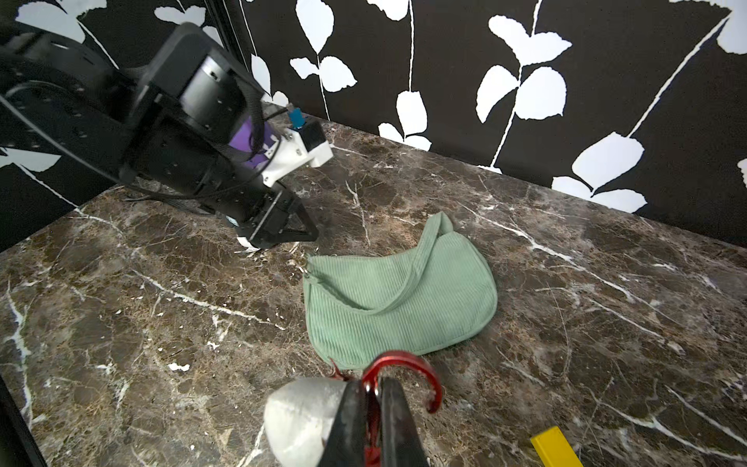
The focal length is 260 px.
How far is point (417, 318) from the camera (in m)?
0.34
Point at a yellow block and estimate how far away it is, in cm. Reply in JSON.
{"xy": [556, 453], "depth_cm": 25.8}
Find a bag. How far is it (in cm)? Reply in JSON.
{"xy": [413, 300], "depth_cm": 35.9}
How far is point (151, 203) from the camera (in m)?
0.54
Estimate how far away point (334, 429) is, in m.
0.07
